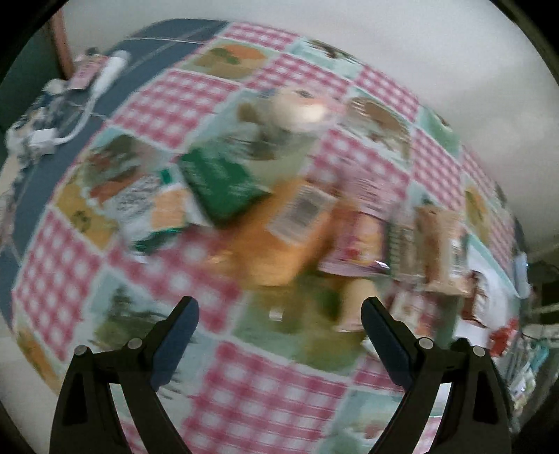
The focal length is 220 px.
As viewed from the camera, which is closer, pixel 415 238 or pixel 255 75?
pixel 415 238

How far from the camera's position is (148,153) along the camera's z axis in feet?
0.574

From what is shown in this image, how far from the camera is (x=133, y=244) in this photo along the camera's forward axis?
0.431ft

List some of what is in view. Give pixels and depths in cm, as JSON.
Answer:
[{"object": "green packet", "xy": [222, 183], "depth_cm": 15.4}, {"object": "orange packet", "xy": [280, 238], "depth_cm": 13.3}]

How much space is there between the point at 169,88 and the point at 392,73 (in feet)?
1.292

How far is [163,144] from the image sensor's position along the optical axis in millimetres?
180

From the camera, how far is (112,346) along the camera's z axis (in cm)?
12.4

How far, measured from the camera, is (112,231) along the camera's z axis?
0.492ft

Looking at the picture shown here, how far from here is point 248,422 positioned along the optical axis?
0.428 ft

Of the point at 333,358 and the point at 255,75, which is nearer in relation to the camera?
the point at 333,358

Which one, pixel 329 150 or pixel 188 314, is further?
pixel 329 150

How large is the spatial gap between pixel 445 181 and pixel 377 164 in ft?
0.478

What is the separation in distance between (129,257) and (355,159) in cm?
24.6

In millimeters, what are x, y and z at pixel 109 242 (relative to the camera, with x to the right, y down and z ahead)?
(-150, 2, 147)

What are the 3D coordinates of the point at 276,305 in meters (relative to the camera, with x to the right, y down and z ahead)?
(-0.002, 0.051, 0.164)

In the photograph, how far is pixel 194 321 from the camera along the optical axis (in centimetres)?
9.7

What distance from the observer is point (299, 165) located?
201 mm

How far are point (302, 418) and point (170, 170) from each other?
0.770 feet
